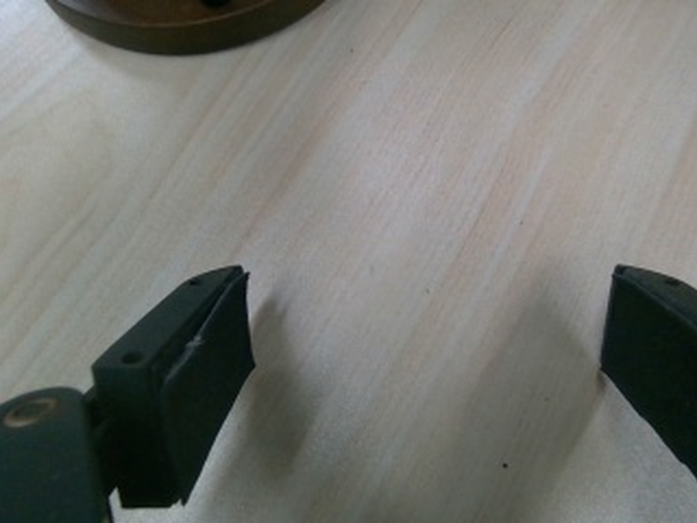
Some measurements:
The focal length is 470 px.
**Question:** How far is pixel <186, 432> from me, looking through this camera? Round it. Spell it out.
**Answer:** Seven centimetres

**Question:** What's the range from the camera to pixel <530, 210>? Round it. Spell it out.
**Answer:** Twelve centimetres

**Question:** What depth would a depth sensor at the camera report for pixel <349, 201>? Round it. Spell it out.
**Answer:** Twelve centimetres

**Question:** Is pixel <336, 114> nearer than 25 centimetres to the camera or not? Answer yes or no.
**Answer:** Yes

